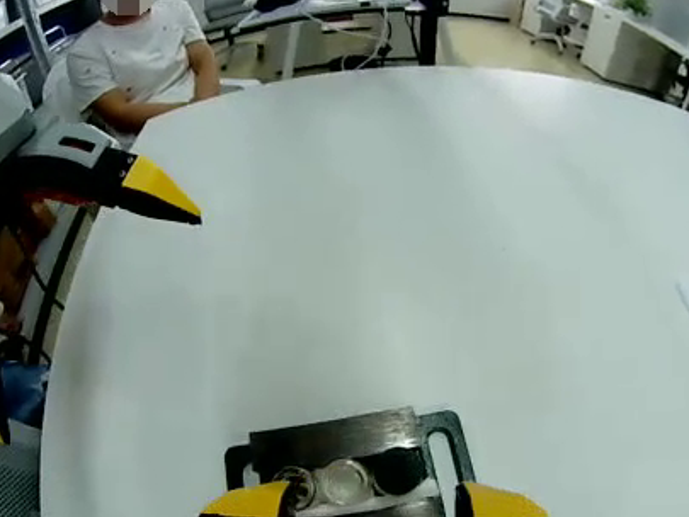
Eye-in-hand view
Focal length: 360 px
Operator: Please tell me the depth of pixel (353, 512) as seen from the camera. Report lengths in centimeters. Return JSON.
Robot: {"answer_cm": 12}
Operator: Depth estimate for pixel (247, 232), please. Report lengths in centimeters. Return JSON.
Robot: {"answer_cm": 30}
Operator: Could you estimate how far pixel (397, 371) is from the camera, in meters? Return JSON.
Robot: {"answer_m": 0.21}
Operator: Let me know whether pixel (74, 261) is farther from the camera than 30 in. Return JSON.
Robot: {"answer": true}
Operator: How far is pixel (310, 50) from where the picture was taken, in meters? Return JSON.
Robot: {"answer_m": 2.41}
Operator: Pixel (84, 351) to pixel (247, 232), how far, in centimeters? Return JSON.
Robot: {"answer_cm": 18}
